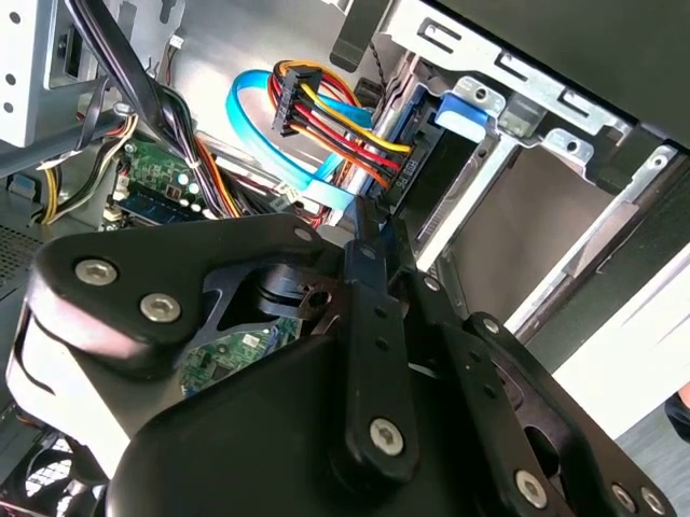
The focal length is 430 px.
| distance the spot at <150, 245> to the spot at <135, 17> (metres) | 0.20 |
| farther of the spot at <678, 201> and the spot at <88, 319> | spot at <678, 201> |
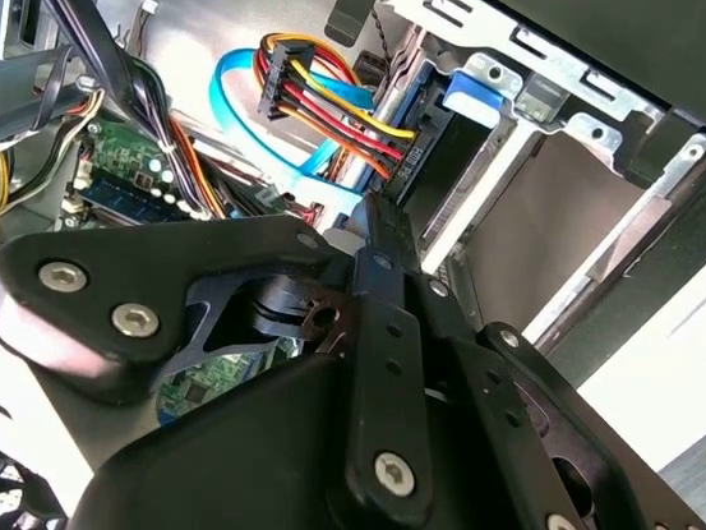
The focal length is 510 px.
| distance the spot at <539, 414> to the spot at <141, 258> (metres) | 0.08 |
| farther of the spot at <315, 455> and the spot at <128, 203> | spot at <128, 203> |
